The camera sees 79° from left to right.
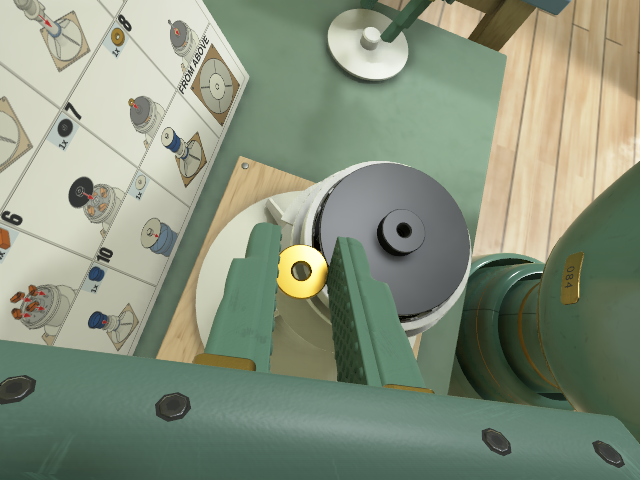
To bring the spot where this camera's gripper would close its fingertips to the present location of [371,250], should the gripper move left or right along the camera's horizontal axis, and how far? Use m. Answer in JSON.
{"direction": "right", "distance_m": 0.033}

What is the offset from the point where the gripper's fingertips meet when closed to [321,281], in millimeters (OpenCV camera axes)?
(7, 11, 0)

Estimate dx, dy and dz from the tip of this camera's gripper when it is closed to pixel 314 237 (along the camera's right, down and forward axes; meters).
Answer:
(0.003, -0.006, 0.068)

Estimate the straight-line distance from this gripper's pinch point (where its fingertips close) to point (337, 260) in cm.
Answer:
1.9

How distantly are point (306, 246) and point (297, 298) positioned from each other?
0.02 m

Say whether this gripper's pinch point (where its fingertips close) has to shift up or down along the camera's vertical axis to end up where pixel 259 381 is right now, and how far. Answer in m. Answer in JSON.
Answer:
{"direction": "down", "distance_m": 0.018}

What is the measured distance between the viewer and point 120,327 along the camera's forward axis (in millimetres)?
401

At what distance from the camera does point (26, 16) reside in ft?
0.94

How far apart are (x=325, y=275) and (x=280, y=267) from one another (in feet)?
0.06

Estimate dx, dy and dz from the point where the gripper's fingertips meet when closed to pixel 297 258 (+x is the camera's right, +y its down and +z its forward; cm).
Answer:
(-0.3, 0.2, 0.1)

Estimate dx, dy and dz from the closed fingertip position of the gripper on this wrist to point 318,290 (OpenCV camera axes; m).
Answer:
(0.005, 0.015, -0.002)

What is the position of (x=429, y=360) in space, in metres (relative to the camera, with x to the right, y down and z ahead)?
(0.138, 0.152, 0.487)

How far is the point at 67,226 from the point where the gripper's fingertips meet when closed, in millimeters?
281

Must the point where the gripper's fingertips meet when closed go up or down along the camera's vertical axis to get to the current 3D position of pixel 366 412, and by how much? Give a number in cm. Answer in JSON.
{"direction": "down", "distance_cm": 2.3}

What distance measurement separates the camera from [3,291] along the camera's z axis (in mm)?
297

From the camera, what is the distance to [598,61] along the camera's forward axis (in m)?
1.70

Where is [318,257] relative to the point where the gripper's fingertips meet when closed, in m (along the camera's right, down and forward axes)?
(0.005, 0.002, 0.002)

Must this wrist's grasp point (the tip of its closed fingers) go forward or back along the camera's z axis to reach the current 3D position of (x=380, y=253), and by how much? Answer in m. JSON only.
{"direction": "forward", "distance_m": 0.053}

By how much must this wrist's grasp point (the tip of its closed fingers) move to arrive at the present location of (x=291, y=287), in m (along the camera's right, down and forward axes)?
(-0.005, 0.013, -0.003)

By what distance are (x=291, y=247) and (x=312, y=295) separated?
21mm
